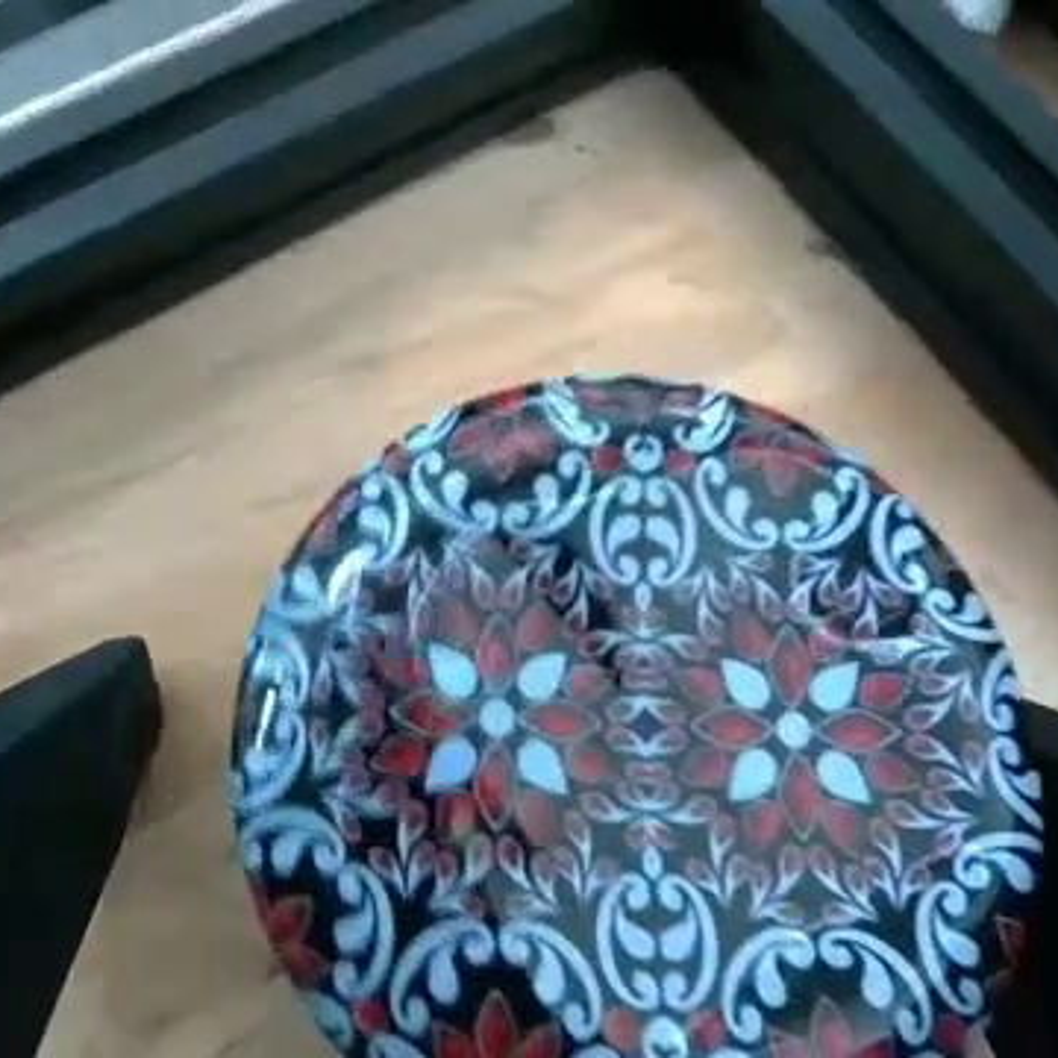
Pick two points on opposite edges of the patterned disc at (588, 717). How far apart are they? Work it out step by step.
True size ≈ 6.0 cm
Edges: (239, 717), (1015, 717)
Size in the image = 1015 - 239 = 776 px
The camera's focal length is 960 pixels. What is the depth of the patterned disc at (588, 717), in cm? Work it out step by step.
Depth = focal length · true size / size in the image = 960 · 6.0 / 776 = 7.4 cm
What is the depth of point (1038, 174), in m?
0.116
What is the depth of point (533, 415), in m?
0.080
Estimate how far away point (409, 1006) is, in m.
0.066
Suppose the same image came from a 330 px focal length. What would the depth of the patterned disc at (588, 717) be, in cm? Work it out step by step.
Depth = focal length · true size / size in the image = 330 · 6.0 / 776 = 2.6 cm
